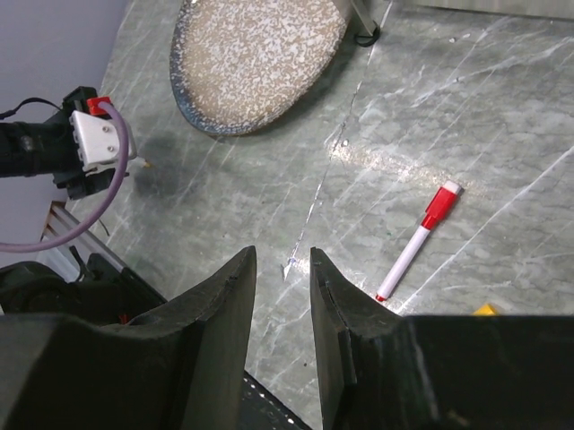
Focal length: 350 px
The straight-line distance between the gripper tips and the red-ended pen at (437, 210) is 7in.
